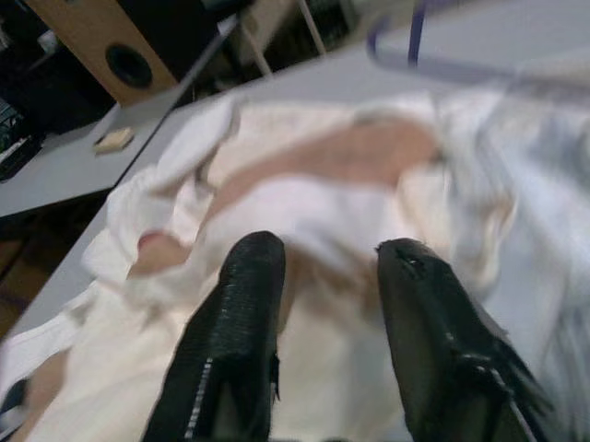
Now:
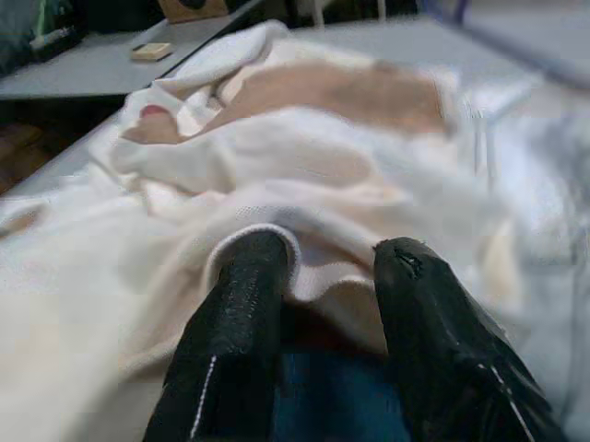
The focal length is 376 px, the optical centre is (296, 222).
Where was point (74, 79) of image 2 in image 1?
[45, 187]
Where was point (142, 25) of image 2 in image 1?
[96, 115]
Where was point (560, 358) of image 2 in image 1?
out of view
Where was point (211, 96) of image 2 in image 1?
[197, 181]
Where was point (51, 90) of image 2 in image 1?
[25, 204]
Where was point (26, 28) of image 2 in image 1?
out of view
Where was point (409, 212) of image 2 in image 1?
hidden
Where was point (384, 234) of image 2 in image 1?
hidden
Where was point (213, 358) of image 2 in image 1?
on the gripper
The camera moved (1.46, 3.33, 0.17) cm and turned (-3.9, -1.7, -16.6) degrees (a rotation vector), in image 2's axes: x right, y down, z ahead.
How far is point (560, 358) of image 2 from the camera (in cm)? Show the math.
Match in image 1: out of view, so can't triangulate
Estimated depth: about 14.7 cm
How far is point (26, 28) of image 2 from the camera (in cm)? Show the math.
Match in image 1: out of view, so can't triangulate
Estimated depth: about 97.8 cm
